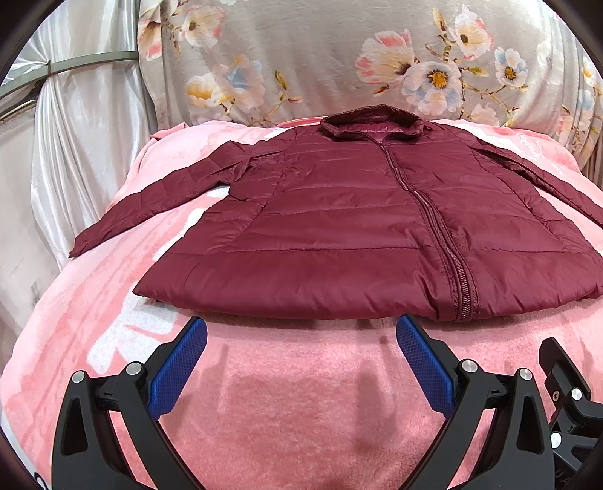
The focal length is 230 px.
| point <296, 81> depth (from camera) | 54.9 cm |
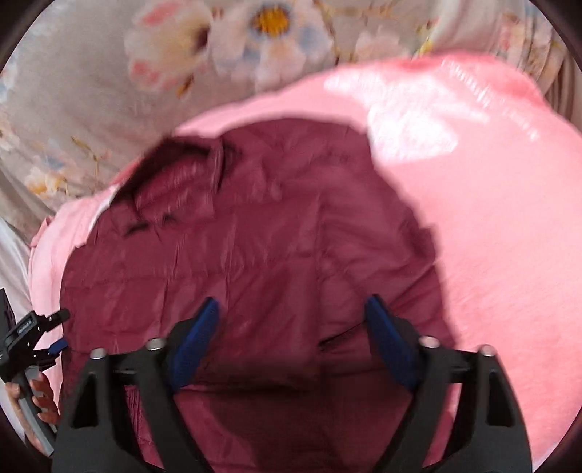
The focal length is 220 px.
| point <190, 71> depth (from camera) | 28.7 cm |
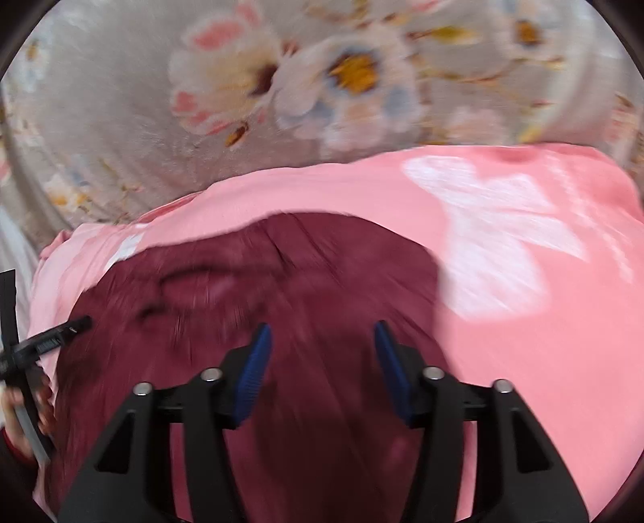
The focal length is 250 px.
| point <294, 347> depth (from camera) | 17.0 cm |
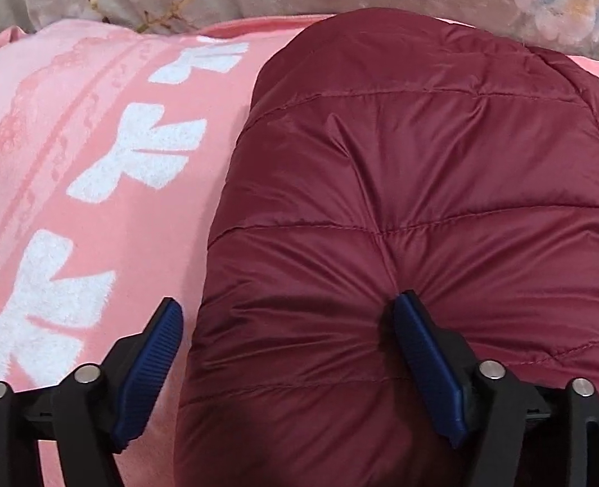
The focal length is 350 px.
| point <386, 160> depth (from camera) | 12.2 cm |
